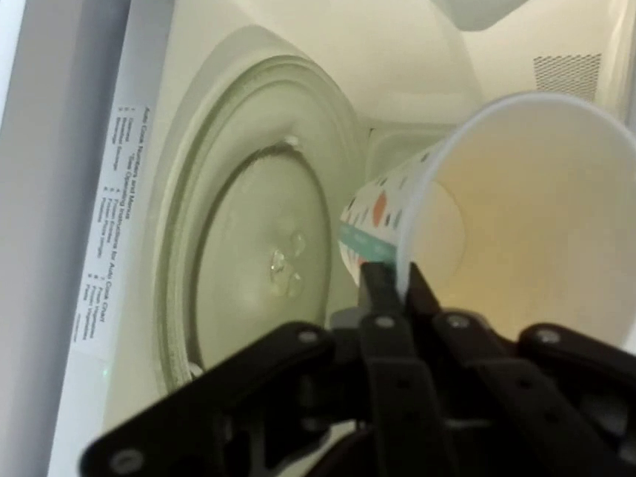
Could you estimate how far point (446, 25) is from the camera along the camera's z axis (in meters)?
0.323

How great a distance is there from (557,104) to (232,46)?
196 millimetres

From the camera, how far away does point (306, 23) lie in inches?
13.72

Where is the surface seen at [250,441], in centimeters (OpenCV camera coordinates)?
(-1.3, 3.8, 10.3)

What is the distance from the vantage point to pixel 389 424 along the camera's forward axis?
0.285ft

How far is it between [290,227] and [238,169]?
0.243ft

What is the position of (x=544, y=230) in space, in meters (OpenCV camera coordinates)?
(0.086, -0.003, 0.213)

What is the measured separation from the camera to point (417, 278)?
0.155m

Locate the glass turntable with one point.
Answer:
(261, 287)

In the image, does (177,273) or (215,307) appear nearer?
(177,273)

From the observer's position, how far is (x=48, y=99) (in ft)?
0.848

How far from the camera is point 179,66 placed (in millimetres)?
272

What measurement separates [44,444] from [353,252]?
0.626ft

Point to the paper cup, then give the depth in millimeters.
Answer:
[534,220], 216 millimeters

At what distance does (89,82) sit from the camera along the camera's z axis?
277 millimetres

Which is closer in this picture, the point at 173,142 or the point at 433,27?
the point at 173,142

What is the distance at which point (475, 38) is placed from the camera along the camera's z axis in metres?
0.322

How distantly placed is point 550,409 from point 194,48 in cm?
24.8
